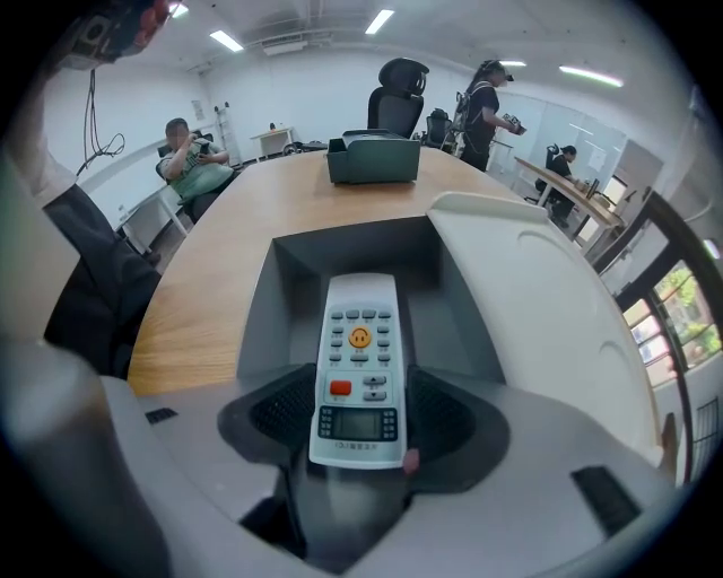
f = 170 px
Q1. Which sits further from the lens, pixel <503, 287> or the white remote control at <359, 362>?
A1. The farther one is the white remote control at <359, 362>.

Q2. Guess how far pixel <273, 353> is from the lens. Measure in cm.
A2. 9.8cm from the camera.

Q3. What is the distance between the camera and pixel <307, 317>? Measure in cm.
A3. 13.5cm or so.

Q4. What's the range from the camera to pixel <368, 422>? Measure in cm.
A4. Close to 7.5cm.

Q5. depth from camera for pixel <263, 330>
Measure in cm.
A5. The camera is 9.2cm from pixel <263, 330>.

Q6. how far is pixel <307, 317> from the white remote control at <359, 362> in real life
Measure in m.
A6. My estimate is 0.062m.

